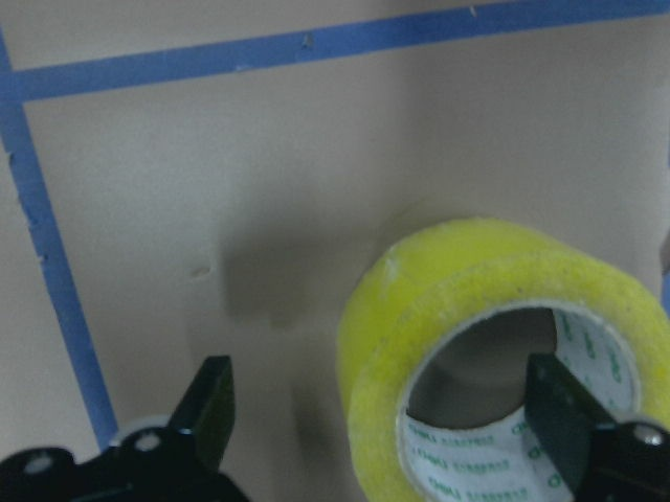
The surface at <385, 40> appears at a camera distance of 16.7 centimeters.
Looking through the camera, the surface at <203, 224> is about 17.7 centimeters away.
Measured from the camera, the surface at <356, 201> is 18.1 centimeters away.
Of the surface at <25, 470> and the surface at <130, 113>, the one farther from the camera is the surface at <130, 113>.
